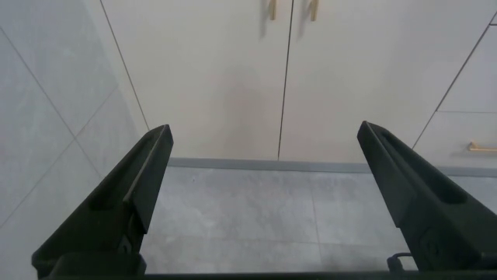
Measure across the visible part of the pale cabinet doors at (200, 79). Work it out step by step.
Real span: about 40.1 cm
Edge pixels: (131, 79), (283, 79)
Span in the image = 283 - 131 = 152 px
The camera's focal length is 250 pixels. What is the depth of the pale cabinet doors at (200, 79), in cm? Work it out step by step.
Distance = focal length * real span / span in the image = 250 * 40.1 / 152 = 66.0 cm
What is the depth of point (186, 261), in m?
0.769
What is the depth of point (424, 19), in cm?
54.7
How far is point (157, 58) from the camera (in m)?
0.631
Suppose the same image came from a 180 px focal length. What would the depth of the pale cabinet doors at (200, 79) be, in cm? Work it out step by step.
Distance = focal length * real span / span in the image = 180 * 40.1 / 152 = 47.5 cm
